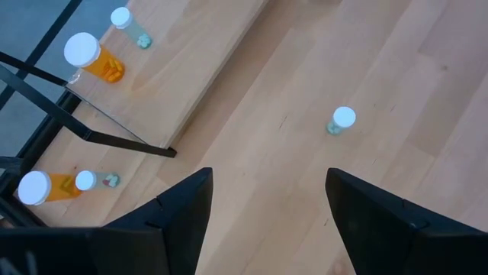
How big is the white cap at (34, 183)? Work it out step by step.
True size ≈ 4.5 cm
Edges: (34, 171), (34, 204)
Size in pixels = 204 − 171 = 33 px
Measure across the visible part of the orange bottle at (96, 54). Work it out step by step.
True size ≈ 3.8 cm
Edges: (88, 71), (101, 45)
Size in pixels = √((101 − 88)² + (71 − 45)²) = 29 px
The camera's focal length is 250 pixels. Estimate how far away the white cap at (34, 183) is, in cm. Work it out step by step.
Distance from the camera = focal length × true size ÷ size in pixels = 250 × 4.5 ÷ 33 = 34.1 cm
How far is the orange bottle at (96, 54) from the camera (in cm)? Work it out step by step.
Distance from the camera = focal length × true size ÷ size in pixels = 250 × 3.8 ÷ 29 = 32.8 cm
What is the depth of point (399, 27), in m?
0.38
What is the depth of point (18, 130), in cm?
148.5
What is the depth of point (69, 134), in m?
0.42
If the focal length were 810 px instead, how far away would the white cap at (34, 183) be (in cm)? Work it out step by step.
Distance from the camera = focal length × true size ÷ size in pixels = 810 × 4.5 ÷ 33 = 110.5 cm
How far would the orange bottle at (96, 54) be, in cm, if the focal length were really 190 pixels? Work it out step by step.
Distance from the camera = focal length × true size ÷ size in pixels = 190 × 3.8 ÷ 29 = 24.9 cm
